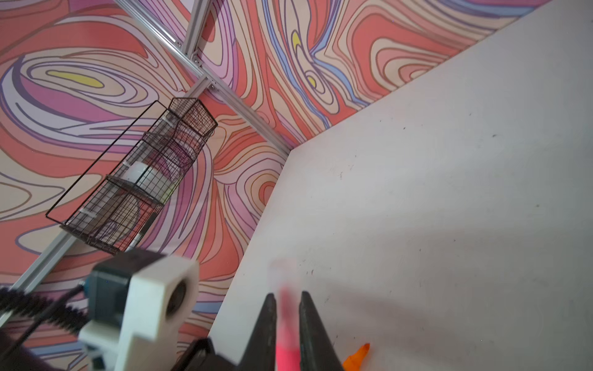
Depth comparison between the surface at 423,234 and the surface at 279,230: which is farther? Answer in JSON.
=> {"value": "surface at 279,230"}
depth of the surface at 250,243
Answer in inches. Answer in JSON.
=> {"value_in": 24.5}
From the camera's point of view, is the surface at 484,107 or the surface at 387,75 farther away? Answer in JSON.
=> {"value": "surface at 387,75"}
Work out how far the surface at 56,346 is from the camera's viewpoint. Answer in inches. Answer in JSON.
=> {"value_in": 16.4}
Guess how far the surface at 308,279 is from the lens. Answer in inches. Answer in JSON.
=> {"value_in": 14.3}
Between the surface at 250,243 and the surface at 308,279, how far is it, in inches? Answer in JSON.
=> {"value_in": 11.7}
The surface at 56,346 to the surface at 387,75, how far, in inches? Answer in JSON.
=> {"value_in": 35.4}
